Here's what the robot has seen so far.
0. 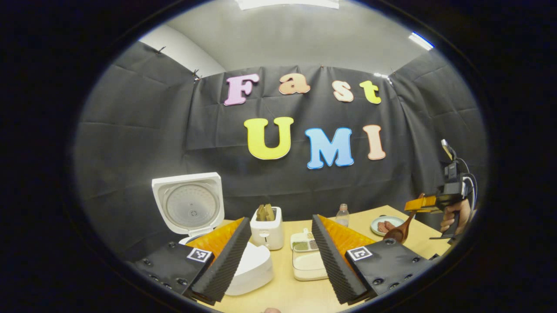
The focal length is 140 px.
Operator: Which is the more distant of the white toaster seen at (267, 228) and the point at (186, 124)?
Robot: point at (186, 124)
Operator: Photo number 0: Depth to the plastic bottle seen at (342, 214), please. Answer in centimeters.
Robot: 53.1
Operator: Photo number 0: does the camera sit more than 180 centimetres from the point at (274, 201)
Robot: Nope
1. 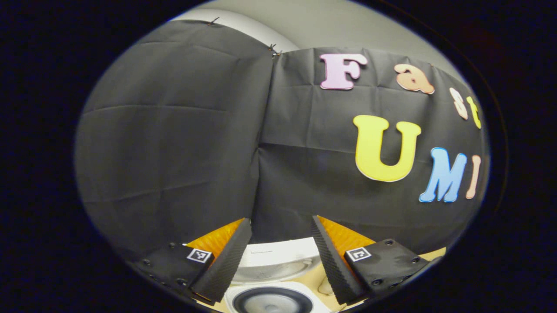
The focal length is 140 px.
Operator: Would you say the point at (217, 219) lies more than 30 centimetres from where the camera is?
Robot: Yep
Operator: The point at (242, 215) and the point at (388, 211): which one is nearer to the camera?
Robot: point at (388, 211)
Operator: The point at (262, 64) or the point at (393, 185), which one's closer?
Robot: point at (393, 185)
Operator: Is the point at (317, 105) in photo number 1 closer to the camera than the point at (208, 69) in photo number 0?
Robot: Yep
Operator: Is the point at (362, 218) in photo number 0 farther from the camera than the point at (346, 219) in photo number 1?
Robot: Yep
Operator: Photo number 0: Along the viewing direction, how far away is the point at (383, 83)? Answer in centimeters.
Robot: 84.3
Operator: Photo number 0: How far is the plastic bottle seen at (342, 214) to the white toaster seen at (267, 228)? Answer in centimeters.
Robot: 33.6
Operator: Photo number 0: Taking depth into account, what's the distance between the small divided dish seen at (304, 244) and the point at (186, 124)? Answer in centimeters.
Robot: 125.7
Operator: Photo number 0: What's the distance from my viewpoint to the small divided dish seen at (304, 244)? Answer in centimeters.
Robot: 54.7
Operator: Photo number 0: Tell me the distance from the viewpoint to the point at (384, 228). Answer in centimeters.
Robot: 49.2
